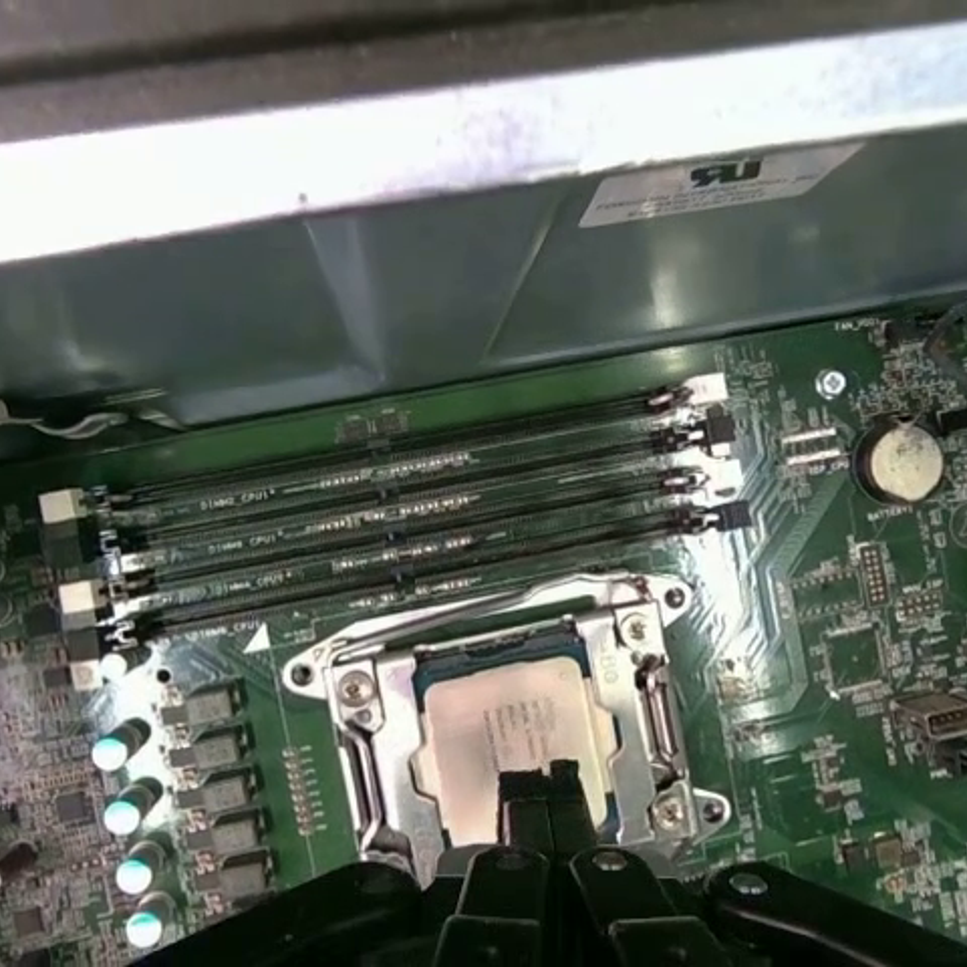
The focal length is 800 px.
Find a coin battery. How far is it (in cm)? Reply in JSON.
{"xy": [901, 460], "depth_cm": 20.5}
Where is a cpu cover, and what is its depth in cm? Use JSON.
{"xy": [651, 696], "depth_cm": 19.7}
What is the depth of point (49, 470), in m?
0.187
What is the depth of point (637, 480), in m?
0.200
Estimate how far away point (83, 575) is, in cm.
17.3
